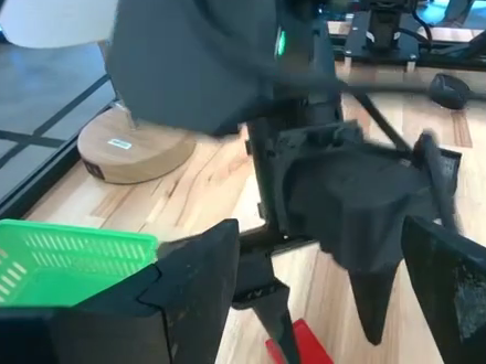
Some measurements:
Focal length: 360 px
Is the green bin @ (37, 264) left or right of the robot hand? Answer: left
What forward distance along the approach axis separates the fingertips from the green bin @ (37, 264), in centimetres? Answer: 18.3
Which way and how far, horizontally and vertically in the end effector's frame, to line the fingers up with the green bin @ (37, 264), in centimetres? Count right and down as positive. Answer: -25.0, 14.2
